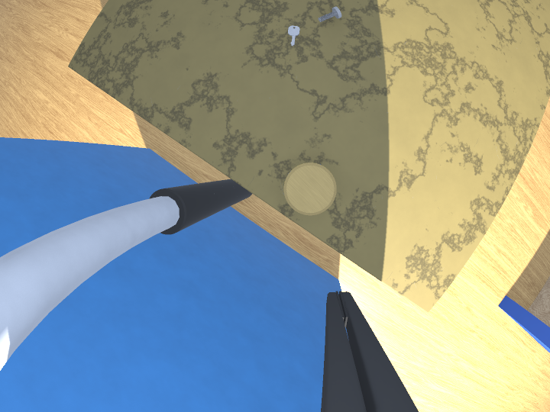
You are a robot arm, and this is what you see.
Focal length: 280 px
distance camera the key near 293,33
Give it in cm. 45.6 cm.
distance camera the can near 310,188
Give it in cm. 38.5 cm.
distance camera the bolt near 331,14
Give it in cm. 43.1 cm.
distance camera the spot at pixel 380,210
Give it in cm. 48.4 cm.
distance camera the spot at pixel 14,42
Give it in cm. 124.4 cm.
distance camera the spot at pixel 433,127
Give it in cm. 45.2 cm.
